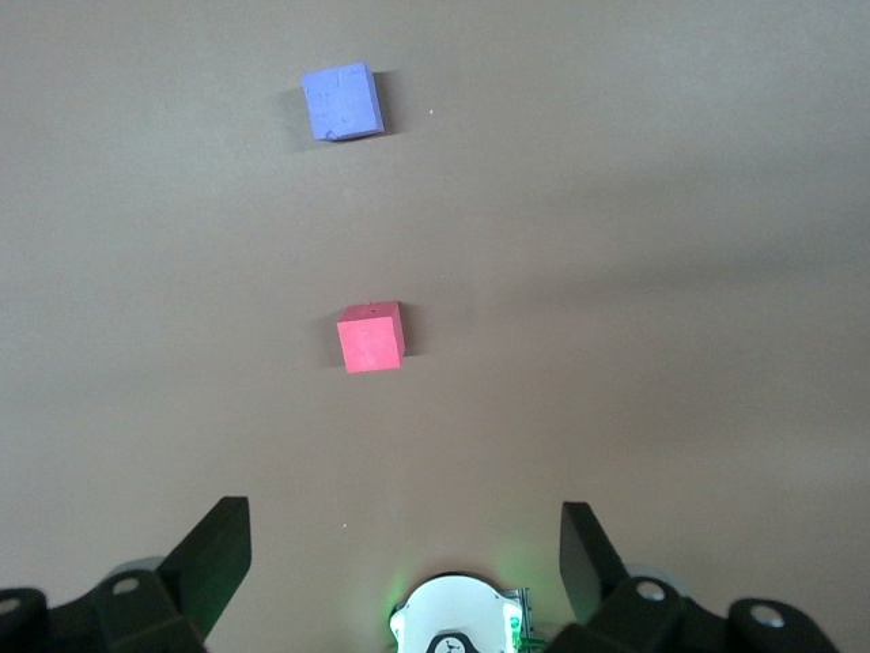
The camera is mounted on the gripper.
vertically in the picture, does the purple cube located at [341, 104] go down or up to reach the pinkish-red cube located at [370, 339]? -> down
left or right: the pinkish-red cube located at [370, 339] position relative to gripper in the image? -> left
what side of the purple cube located at [341, 104] is the gripper on, horizontally speaking, in this image? -> right
